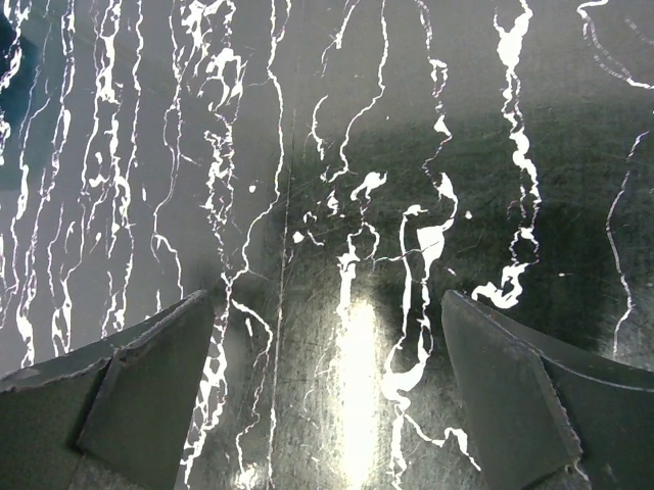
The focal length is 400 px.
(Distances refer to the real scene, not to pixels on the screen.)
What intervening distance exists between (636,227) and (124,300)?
0.32 m

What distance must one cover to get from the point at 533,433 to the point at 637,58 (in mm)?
181

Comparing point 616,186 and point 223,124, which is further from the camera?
point 223,124

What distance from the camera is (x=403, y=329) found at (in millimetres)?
210

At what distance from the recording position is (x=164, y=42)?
314mm

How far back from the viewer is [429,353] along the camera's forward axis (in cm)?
20.3

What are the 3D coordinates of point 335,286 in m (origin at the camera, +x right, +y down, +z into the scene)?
(0.003, 0.021, 0.229)

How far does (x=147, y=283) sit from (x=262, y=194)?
0.378 feet

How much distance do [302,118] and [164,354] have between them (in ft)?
0.60

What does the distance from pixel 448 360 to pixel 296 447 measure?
10.2 cm

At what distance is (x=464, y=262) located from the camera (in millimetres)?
200

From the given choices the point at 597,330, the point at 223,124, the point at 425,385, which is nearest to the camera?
the point at 597,330

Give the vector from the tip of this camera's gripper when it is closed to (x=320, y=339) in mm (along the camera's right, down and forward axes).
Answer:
(-4, 32, 80)

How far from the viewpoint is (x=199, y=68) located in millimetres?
293

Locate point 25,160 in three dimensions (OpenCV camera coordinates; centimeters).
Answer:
(-29.6, -8.6, 38.3)

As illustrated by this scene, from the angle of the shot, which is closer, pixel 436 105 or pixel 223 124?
pixel 436 105

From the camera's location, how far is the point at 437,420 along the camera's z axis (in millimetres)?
198

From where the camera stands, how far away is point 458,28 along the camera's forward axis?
213 millimetres

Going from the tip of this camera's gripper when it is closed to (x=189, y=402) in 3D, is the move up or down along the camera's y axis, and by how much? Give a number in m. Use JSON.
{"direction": "down", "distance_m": 0.028}

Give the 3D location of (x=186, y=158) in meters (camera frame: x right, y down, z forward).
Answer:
(-0.105, -0.066, 0.290)

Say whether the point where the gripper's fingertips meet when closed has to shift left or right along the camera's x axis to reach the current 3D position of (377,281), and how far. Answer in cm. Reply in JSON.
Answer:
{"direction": "right", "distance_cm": 2.7}

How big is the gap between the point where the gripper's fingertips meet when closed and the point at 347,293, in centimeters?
7.7

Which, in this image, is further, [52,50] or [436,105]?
[52,50]

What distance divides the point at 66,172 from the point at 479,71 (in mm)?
345

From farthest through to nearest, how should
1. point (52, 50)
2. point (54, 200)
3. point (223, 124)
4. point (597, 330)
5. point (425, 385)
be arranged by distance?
1. point (52, 50)
2. point (54, 200)
3. point (223, 124)
4. point (425, 385)
5. point (597, 330)

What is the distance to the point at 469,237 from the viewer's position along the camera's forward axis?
0.20 m

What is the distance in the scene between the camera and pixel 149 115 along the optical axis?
0.31 metres
